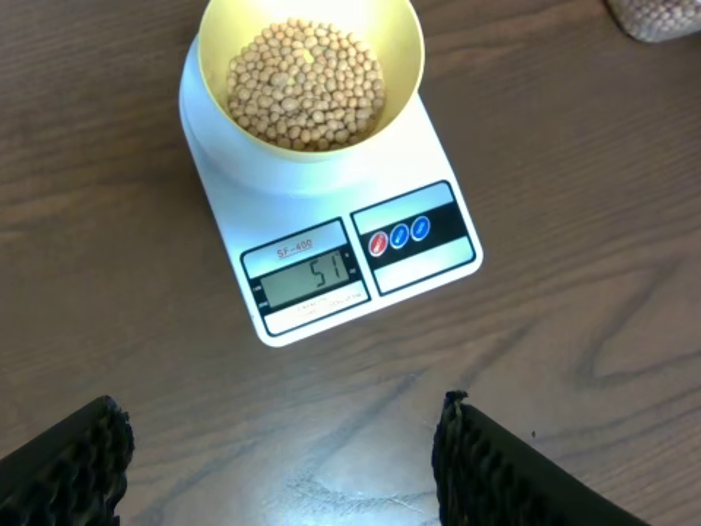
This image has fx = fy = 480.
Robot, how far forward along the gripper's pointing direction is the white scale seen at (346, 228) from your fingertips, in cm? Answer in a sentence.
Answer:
Measured along the approach axis, the fingertips are short of the white scale seen at (346, 228) by 20.4 centimetres.
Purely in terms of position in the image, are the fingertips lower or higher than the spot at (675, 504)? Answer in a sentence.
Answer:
The fingertips are higher in the image.
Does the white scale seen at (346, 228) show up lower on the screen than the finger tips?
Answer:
No.
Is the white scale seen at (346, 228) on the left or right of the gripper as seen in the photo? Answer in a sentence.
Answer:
For alignment with the white scale seen at (346, 228), the direction of travel is right.
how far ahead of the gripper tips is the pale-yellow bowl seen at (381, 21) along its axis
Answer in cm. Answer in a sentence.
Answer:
The approach-axis offset between the TCP and the pale-yellow bowl seen at (381, 21) is 23.5 centimetres.
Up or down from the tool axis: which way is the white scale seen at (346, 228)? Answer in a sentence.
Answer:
In the tool frame, the vertical direction toward the white scale seen at (346, 228) is down.
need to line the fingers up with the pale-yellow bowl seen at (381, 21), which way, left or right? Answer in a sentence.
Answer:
In the photo, the pale-yellow bowl seen at (381, 21) is found to the right of the gripper.
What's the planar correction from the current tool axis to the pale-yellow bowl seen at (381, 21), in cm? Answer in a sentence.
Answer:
The alignment correction needed for the pale-yellow bowl seen at (381, 21) in the gripper's own frame is 5.4 centimetres right and 7.8 centimetres up.
